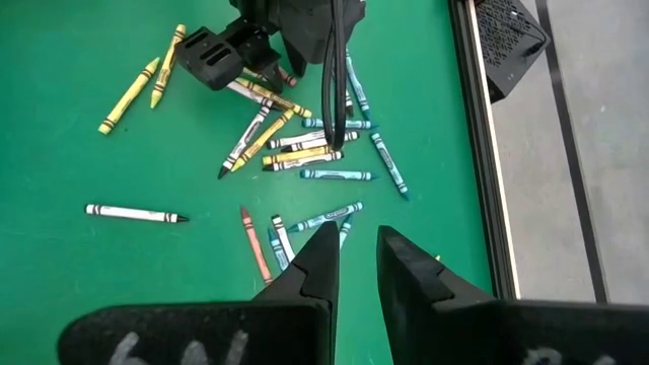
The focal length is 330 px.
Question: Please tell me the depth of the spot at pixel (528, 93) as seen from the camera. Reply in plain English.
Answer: The distance between the lens and the spot at pixel (528, 93) is 1370 mm.

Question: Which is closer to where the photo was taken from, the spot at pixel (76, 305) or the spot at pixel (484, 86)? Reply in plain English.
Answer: Of the spot at pixel (484, 86) and the spot at pixel (76, 305), the one nearer the lens is the spot at pixel (76, 305).

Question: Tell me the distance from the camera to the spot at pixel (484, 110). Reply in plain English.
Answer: In this image, the depth of the spot at pixel (484, 110) is roughly 421 mm.

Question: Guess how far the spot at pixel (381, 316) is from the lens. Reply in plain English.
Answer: The spot at pixel (381, 316) appears at a camera distance of 366 mm.

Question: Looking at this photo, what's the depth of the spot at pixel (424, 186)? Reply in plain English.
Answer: The distance from the camera to the spot at pixel (424, 186) is 400 mm.

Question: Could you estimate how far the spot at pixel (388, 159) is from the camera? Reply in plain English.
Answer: The camera's distance to the spot at pixel (388, 159) comes out to 384 mm.

